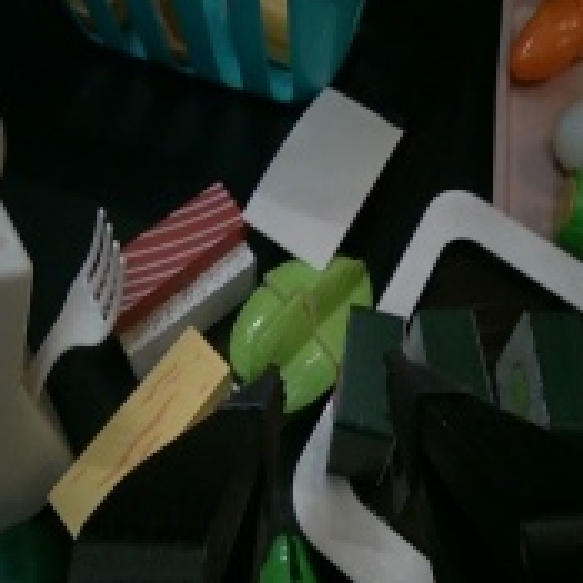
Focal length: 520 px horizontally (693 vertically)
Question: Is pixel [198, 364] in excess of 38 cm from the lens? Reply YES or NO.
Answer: NO

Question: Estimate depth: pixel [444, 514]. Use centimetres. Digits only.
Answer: 11.4

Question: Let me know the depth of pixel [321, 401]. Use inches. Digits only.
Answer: 9.6

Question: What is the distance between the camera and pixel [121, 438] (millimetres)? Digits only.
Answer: 211

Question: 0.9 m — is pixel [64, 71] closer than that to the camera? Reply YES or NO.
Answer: YES

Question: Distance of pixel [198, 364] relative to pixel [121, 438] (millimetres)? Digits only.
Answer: 38

